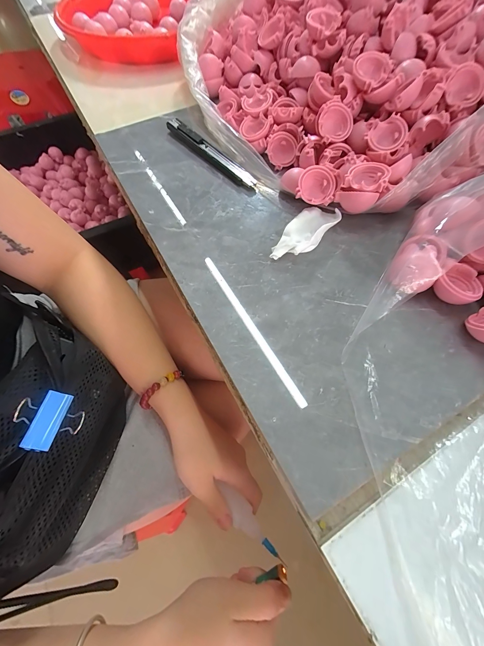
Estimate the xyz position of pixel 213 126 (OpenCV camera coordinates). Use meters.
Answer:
(-0.030, -0.204, 0.276)

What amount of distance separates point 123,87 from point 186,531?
975mm

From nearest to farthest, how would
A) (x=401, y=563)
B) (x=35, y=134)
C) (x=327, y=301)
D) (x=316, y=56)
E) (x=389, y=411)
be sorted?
(x=401, y=563)
(x=389, y=411)
(x=327, y=301)
(x=316, y=56)
(x=35, y=134)

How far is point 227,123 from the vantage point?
0.26 metres

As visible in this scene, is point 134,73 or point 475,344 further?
point 134,73

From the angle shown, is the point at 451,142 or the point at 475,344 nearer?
the point at 475,344

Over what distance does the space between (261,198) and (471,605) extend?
10.99 inches

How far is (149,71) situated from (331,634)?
45.55 inches

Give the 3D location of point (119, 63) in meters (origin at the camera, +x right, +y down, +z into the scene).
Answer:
(-0.165, -0.348, 0.357)

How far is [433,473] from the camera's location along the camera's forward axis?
0.14 metres

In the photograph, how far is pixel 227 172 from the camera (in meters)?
0.25

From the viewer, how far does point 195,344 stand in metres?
0.30

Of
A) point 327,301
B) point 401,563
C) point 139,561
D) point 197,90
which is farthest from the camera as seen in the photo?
point 139,561

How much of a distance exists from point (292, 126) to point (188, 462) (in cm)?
32.8

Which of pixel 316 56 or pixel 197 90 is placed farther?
pixel 197 90

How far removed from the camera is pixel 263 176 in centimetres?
24.6

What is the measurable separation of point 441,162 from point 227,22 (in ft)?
1.10

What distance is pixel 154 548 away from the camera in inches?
27.99

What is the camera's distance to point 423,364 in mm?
169

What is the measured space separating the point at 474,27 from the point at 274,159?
0.657 feet

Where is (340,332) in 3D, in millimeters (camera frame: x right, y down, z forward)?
(67, 6, 180)

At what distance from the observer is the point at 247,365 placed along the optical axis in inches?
6.79

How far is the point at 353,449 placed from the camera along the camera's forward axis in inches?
5.85
